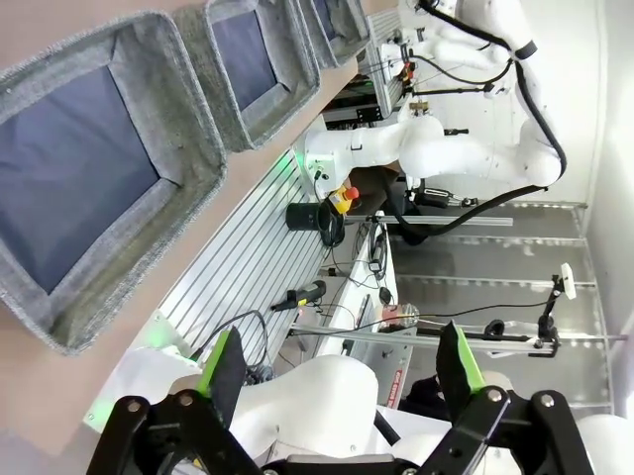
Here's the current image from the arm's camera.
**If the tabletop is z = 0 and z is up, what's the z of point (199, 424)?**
roughly 29.9 centimetres

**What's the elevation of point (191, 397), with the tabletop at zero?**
roughly 28.9 centimetres

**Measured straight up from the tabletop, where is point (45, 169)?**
roughly 0.0 centimetres

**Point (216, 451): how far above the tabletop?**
roughly 30.9 centimetres

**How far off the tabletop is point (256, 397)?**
roughly 12.1 centimetres

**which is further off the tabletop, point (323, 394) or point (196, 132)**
point (323, 394)

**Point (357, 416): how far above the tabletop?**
roughly 24.8 centimetres

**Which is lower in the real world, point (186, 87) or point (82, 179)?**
point (82, 179)

